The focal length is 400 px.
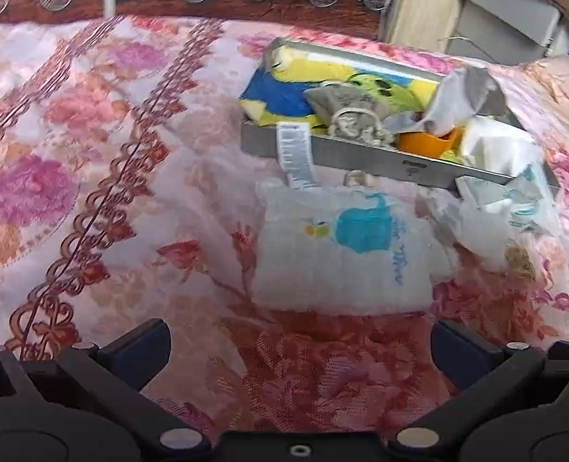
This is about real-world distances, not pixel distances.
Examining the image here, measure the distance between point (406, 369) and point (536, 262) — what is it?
7.69 inches

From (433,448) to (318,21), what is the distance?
1156 millimetres

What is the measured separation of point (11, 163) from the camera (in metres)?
0.288

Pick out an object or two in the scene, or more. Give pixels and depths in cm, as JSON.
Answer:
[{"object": "grey tray", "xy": [351, 160], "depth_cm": 36.2}]

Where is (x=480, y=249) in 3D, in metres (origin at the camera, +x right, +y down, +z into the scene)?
(0.150, 0.015, 0.285)

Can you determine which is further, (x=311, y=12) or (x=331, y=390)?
(x=311, y=12)

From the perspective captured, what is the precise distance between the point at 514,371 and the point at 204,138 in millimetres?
339

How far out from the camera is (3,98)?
0.352 meters

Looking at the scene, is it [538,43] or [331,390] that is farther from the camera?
[538,43]

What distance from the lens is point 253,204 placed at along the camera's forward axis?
12.68 inches

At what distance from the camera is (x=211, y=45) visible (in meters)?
0.514

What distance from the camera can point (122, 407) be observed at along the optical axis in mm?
68

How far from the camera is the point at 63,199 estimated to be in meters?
0.278

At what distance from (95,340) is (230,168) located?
0.191 m

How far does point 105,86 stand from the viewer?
0.393m

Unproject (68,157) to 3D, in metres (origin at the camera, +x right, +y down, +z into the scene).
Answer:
(-0.187, -0.063, 0.309)

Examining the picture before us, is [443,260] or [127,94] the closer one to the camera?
[443,260]

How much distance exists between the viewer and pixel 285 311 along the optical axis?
251mm
